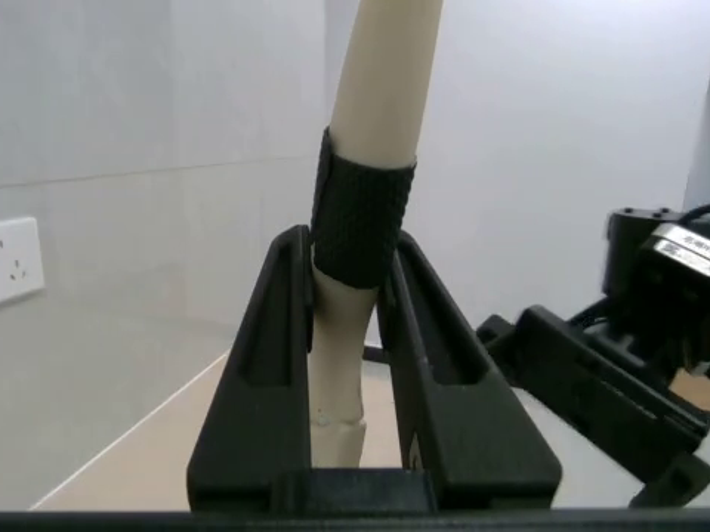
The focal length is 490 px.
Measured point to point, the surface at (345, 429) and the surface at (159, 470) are 576 mm apart.
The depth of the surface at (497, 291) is 1135 mm.
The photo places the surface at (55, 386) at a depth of 518 mm.
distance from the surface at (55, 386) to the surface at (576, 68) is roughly 1071 mm
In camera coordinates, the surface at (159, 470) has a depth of 588 mm.
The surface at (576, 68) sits 1010 mm from the camera.
